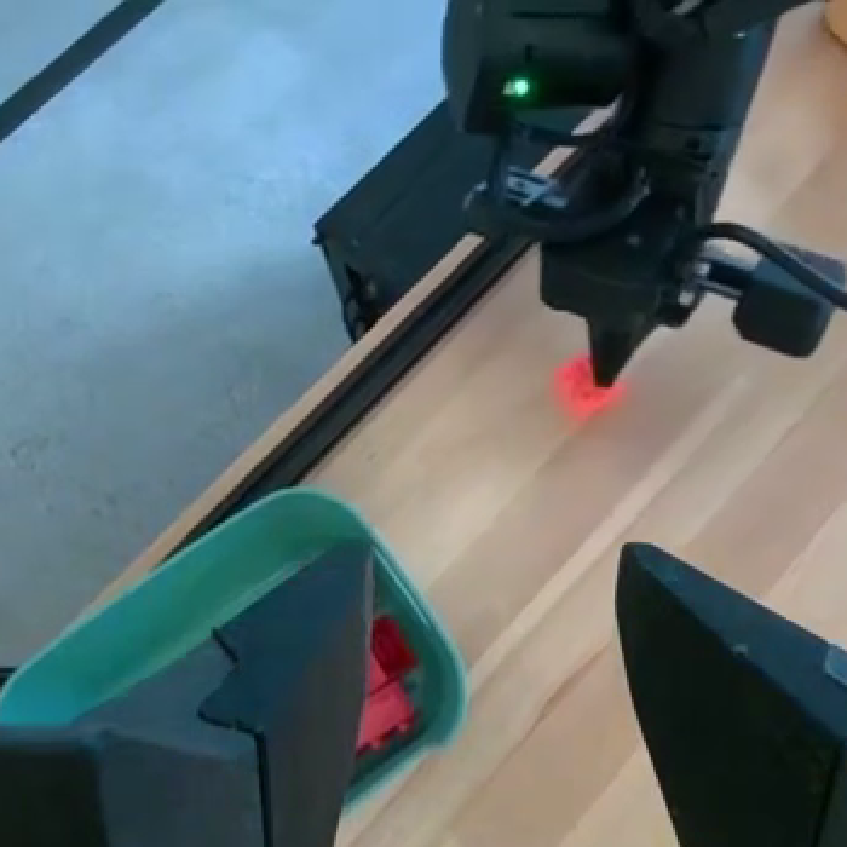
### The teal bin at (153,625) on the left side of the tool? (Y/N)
Y.

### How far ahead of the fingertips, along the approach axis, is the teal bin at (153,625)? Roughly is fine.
About 10 inches.

